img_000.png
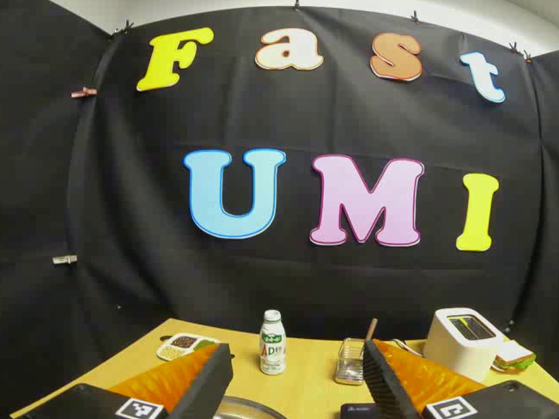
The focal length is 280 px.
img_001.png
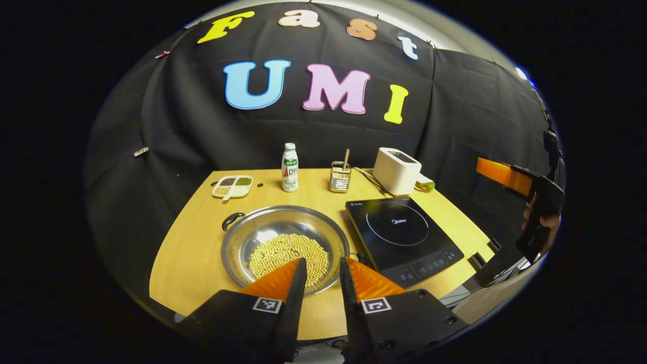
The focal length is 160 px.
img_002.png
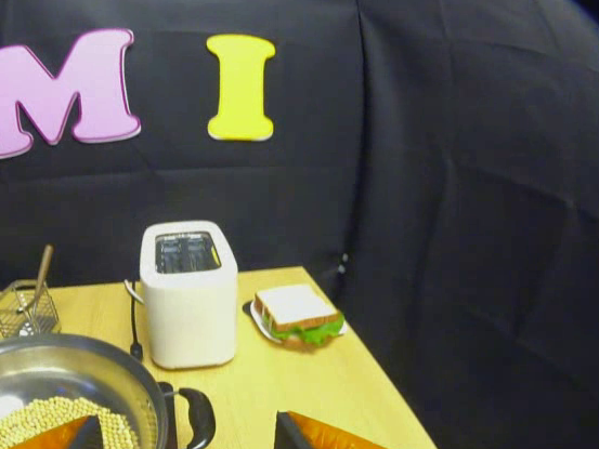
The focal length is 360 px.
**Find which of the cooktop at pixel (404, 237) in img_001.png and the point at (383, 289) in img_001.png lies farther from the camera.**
the cooktop at pixel (404, 237) in img_001.png

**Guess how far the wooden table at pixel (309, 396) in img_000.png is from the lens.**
approx. 0.477 m

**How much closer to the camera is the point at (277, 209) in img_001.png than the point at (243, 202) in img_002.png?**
0.479 m

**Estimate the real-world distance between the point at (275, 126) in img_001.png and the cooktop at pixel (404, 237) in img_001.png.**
approx. 0.768 m

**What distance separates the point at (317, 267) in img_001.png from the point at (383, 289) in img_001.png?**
approx. 0.281 m

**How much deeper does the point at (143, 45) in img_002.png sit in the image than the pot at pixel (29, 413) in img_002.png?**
approx. 0.417 m

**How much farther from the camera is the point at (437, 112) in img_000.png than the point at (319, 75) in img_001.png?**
0.123 m

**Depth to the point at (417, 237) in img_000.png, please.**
approx. 0.779 m

